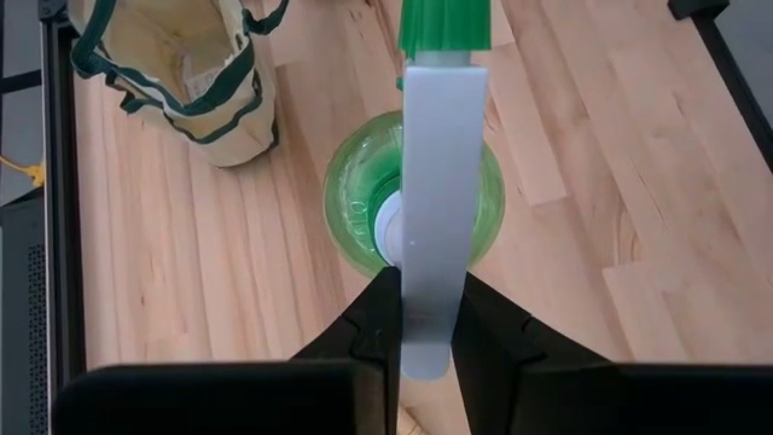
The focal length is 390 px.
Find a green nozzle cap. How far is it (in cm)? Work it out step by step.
Pixel: (443, 24)
Edges: (401, 29), (489, 29)
Apparent size = 489 − 401 = 88 px
True size ≈ 1.5 cm
Depth = focal length × true size ÷ apparent size = 390 × 1.5 ÷ 88 = 6.6 cm
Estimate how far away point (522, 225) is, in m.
0.396
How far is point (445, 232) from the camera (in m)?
0.080
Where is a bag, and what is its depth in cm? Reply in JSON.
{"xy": [170, 47], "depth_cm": 43.5}
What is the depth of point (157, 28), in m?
0.417
